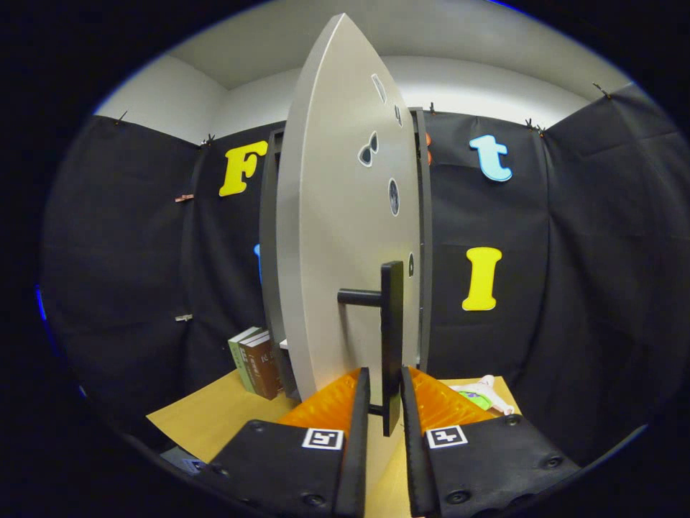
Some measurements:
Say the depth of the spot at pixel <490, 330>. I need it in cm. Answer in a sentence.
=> In this image, the depth of the spot at pixel <490, 330> is roughly 81.0 cm.
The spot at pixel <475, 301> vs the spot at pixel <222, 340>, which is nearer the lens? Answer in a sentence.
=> Out of the spot at pixel <475, 301> and the spot at pixel <222, 340>, closest to the camera is the spot at pixel <475, 301>.
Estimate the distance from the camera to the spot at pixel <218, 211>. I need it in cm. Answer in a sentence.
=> Judging by eye, the spot at pixel <218, 211> is 95.4 cm from the camera.
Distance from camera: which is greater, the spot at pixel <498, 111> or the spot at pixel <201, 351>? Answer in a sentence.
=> Depth comparison of the spot at pixel <498, 111> and the spot at pixel <201, 351>: the farther is the spot at pixel <201, 351>.
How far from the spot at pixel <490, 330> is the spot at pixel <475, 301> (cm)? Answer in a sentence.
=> The vector from the spot at pixel <475, 301> to the spot at pixel <490, 330> has a length of 17.9 cm.
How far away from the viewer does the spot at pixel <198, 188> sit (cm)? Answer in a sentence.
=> Along the camera's viewing axis, the spot at pixel <198, 188> is 98.2 cm out.
